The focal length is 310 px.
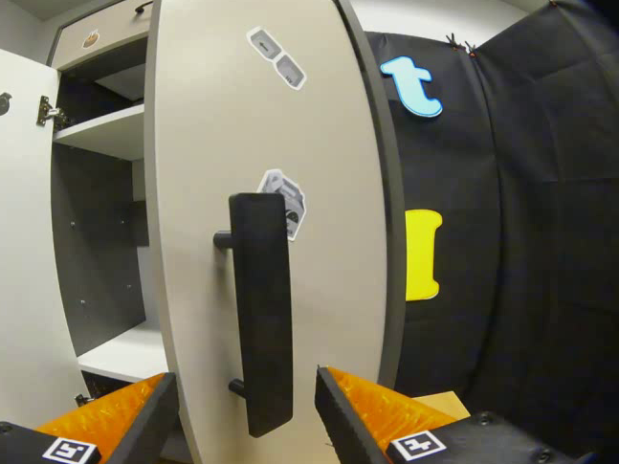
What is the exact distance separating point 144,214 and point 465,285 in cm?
99.0

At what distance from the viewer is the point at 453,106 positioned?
92.6 cm

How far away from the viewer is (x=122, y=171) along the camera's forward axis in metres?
0.557

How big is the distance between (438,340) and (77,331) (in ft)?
3.426

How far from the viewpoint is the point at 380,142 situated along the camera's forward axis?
1.065ft

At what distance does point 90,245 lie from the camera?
1.462 ft

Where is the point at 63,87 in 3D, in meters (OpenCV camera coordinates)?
(-0.411, -0.304, 0.352)

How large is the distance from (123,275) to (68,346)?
226 millimetres

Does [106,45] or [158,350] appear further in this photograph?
[158,350]

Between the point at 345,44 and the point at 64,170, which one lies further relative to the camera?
the point at 64,170

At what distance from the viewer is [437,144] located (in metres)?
0.925

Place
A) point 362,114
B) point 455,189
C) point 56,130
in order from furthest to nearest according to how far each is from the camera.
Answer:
point 455,189 > point 56,130 > point 362,114

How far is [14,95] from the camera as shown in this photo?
0.243m

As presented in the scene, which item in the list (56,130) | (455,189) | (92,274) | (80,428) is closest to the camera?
(80,428)

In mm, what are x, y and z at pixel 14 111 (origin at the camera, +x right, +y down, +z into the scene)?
(-404, -210, 250)

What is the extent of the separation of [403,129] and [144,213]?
81.9 centimetres

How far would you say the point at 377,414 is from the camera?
9.5cm

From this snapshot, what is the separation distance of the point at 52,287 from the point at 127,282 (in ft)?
0.718

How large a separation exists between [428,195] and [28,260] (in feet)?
3.330

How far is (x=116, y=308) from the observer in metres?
0.502

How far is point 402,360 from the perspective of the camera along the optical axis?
0.947 m

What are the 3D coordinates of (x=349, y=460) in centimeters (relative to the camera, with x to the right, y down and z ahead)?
(2.1, 9.0, 7.9)

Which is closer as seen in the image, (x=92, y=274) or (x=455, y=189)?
(x=92, y=274)
